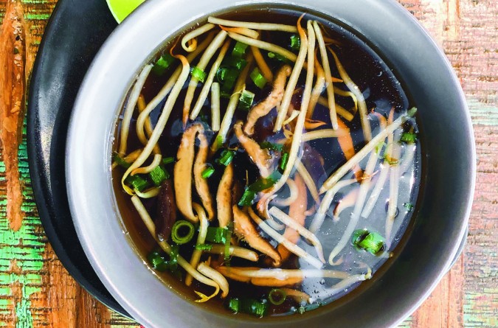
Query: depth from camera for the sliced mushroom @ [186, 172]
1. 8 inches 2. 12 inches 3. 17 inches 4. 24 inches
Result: 2.
